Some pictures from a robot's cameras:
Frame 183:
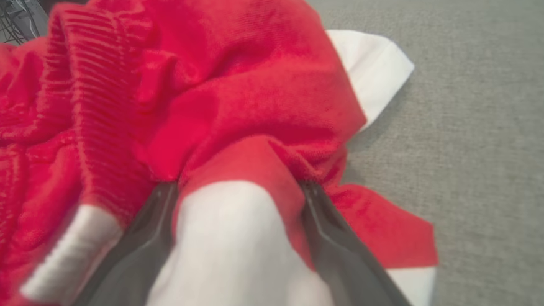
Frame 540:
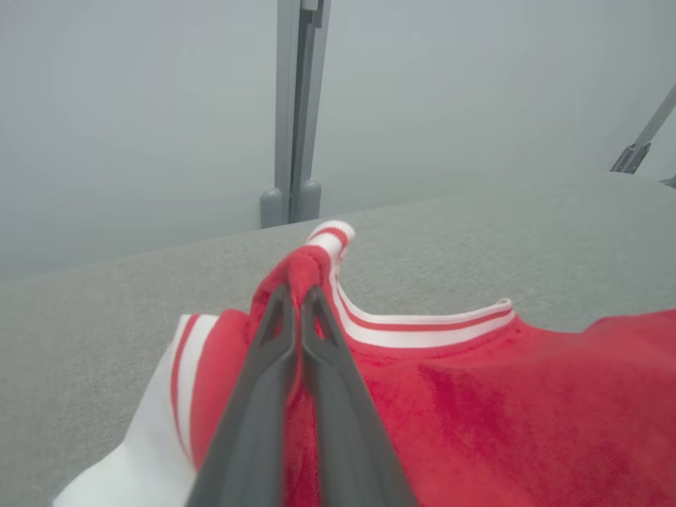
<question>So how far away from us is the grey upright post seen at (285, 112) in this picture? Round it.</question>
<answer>Looks like 0.49 meters.</answer>
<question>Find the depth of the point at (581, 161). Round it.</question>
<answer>Looks like 0.93 meters.</answer>
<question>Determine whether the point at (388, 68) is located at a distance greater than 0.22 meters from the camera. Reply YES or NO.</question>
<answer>YES</answer>
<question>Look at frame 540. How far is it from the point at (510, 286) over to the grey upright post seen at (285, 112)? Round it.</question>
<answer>Around 0.38 meters.</answer>
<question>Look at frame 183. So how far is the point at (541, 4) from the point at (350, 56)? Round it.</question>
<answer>I'd say 0.11 meters.</answer>
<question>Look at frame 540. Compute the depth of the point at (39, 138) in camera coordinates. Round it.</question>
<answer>Around 0.36 meters.</answer>
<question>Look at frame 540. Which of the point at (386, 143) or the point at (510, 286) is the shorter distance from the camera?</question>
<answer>The point at (510, 286), by the look of it.</answer>
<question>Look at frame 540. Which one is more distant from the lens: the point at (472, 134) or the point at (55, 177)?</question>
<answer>That would be the point at (472, 134).</answer>
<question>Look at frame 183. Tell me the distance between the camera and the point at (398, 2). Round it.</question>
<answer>The camera is 0.22 meters from the point at (398, 2).</answer>
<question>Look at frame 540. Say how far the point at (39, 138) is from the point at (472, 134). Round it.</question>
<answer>Roughly 0.69 meters.</answer>
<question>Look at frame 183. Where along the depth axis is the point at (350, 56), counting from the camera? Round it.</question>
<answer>About 0.17 meters.</answer>
